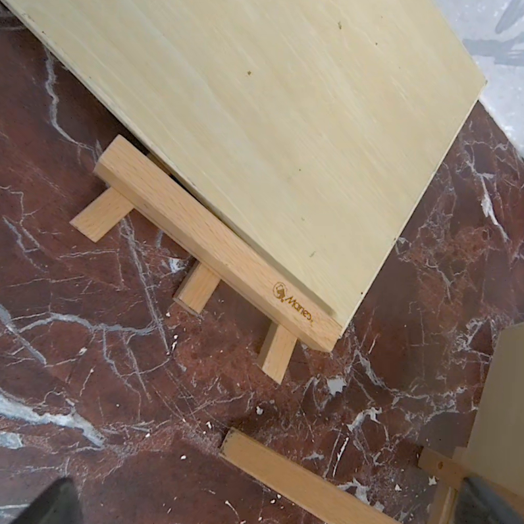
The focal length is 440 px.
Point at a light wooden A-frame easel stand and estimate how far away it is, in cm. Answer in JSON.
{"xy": [145, 189], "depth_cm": 26.4}
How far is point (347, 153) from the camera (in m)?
0.35
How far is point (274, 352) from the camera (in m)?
0.32
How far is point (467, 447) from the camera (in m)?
0.45
